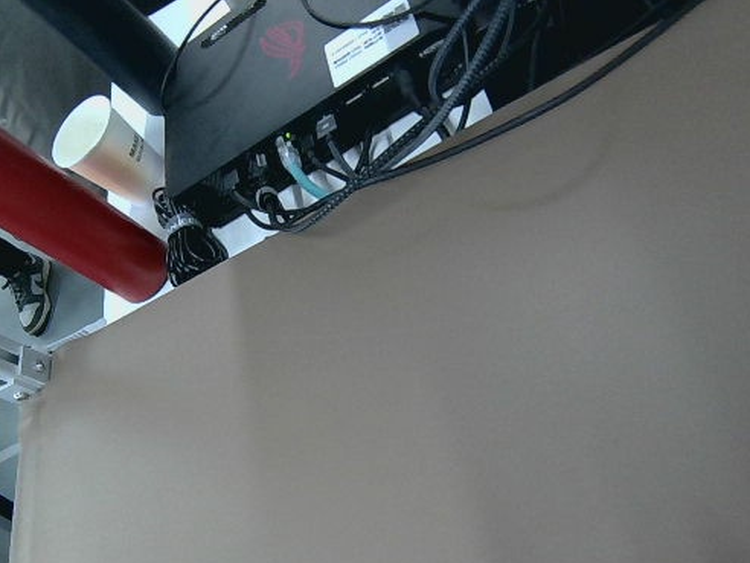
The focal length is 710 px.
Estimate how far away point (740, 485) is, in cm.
26.6
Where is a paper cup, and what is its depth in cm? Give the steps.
Position in the image: (98, 145)
Opposite edges: (98, 183), (127, 125)
Apparent size = sqrt((127 - 98)^2 + (183 - 125)^2) = 65 px
True size: about 5.6 cm
Depth = focal length * true size / apparent size = 710 * 5.6 / 65 = 61.2 cm
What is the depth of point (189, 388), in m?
0.448
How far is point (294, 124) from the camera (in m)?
0.507
